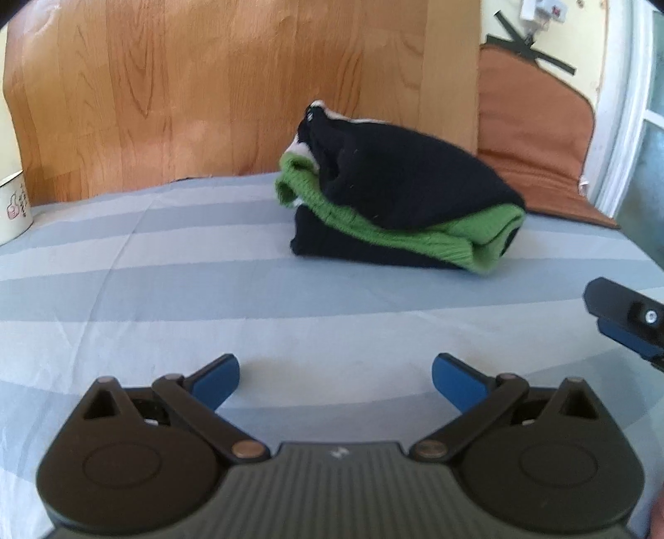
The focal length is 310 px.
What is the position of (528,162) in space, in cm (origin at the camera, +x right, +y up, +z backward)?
(33.0, 21.4, -43.9)

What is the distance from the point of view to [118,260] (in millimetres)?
227

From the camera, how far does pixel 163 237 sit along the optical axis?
0.846 ft

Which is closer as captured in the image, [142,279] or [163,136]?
[142,279]

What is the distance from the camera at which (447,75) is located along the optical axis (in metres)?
0.36

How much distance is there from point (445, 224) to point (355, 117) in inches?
10.28

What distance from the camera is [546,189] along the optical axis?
43.8cm

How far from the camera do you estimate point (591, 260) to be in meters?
0.28

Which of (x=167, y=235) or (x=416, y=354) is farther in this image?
(x=167, y=235)

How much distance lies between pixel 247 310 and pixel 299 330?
0.123ft

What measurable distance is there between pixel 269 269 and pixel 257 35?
1.038 ft

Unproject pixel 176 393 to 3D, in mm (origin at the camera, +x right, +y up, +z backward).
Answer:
(-46, -30, -77)

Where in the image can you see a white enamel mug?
(13, 207)

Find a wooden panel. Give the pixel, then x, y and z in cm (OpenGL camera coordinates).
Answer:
(249, 83), at (-11.5, 26.4, -33.5)

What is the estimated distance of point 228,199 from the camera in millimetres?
327

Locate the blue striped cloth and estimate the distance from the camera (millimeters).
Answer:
(166, 299), 196 millimeters

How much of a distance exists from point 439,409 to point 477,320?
76 millimetres

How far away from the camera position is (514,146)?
0.42 m

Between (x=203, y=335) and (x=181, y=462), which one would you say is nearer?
(x=181, y=462)

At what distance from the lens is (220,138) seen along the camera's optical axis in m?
0.38
